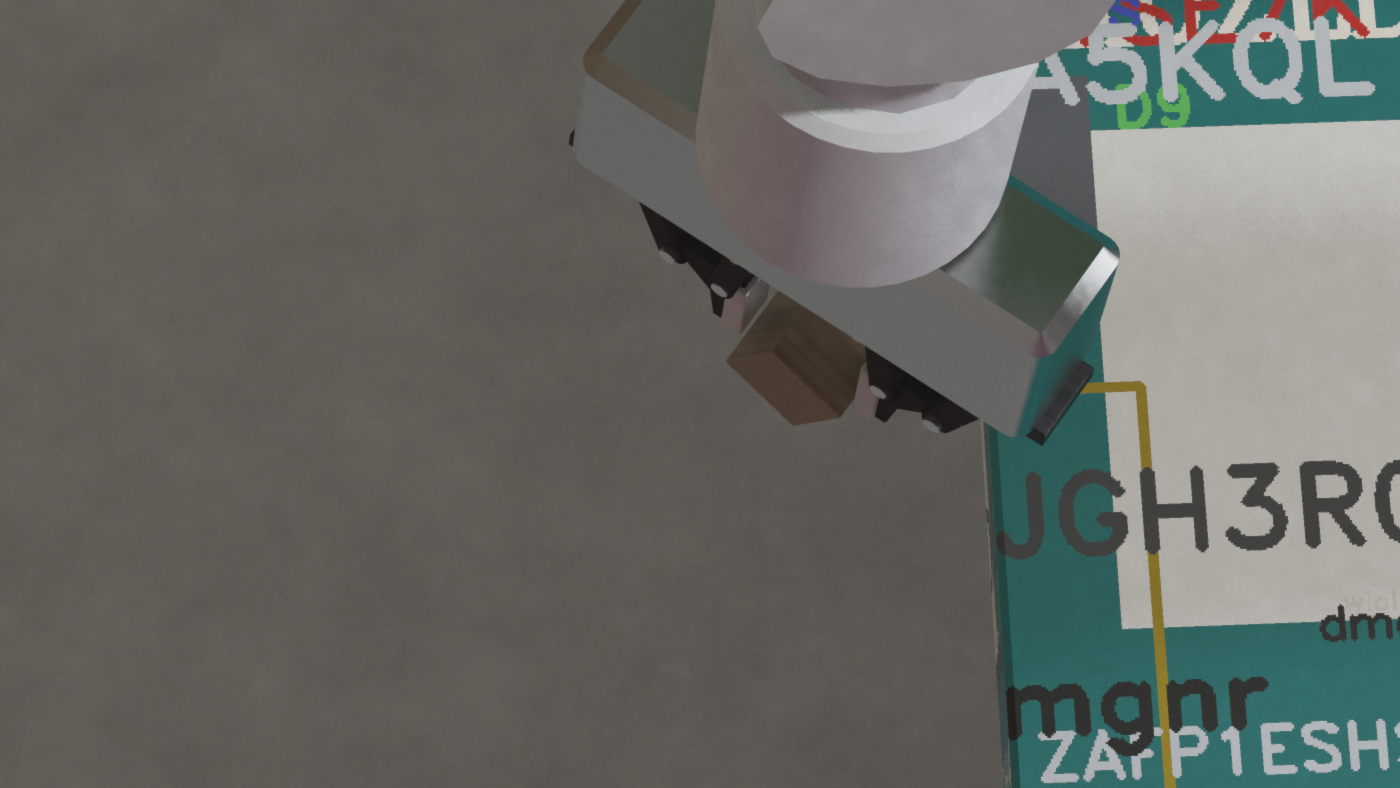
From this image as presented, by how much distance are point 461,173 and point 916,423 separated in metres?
0.212

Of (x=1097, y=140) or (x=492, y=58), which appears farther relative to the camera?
(x=492, y=58)

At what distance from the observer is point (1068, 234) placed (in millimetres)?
1378

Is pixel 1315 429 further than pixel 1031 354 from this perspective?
Yes

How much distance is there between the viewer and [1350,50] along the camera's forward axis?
1.612m

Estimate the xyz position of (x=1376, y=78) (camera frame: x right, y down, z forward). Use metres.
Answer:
(0.176, -0.082, 1.609)

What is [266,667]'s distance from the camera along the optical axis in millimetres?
2434

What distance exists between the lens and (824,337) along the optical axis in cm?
147.5

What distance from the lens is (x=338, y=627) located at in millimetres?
2440

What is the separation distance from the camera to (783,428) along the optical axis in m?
2.472

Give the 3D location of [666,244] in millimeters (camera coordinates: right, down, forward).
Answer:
(-8, -35, 1467)

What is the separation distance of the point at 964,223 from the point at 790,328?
0.404 feet

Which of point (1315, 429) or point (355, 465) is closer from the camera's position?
point (1315, 429)

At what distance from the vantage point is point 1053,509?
1.566 m

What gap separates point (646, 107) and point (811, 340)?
107 mm

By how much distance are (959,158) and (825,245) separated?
0.151 ft

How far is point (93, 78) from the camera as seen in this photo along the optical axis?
99.29 inches

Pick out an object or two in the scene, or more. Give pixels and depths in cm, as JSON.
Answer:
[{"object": "cube", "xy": [799, 362], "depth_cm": 147.1}]
